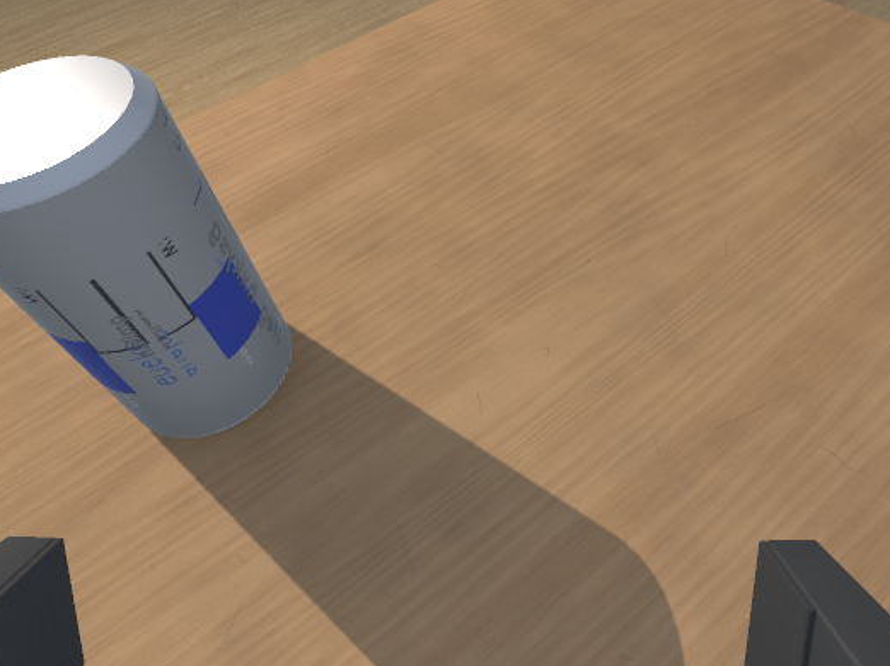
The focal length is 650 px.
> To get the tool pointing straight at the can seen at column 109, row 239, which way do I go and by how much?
left by 87 millimeters; up by 45 millimeters
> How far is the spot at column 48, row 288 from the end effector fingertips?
138 millimeters
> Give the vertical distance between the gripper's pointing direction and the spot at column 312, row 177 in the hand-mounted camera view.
up by 53 millimeters
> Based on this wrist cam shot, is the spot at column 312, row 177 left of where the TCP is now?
yes
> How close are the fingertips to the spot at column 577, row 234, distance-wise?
214 millimeters
